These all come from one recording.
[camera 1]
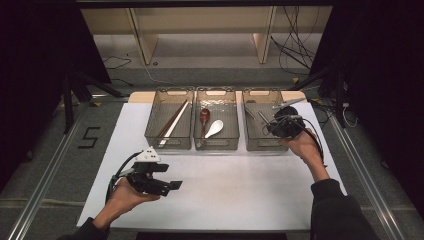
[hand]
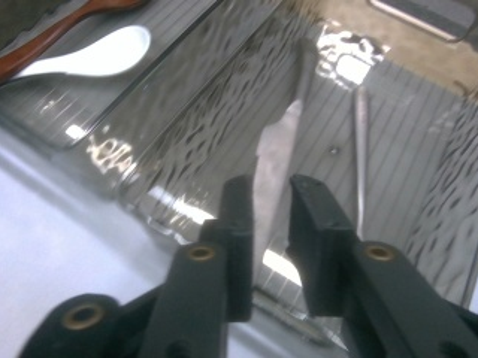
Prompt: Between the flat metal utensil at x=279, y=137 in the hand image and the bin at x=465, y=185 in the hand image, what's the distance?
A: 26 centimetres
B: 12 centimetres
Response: B

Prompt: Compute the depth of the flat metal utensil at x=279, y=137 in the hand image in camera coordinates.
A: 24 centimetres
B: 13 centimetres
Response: A

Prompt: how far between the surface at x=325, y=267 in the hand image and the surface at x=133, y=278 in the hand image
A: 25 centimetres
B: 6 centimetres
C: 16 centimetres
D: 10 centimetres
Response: C

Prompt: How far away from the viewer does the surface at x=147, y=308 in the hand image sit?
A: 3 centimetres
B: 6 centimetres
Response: B

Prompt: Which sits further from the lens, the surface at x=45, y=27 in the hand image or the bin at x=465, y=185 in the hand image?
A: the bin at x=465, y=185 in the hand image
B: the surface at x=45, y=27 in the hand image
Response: B

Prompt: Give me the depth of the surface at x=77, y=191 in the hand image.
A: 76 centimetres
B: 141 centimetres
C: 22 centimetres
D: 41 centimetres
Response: C

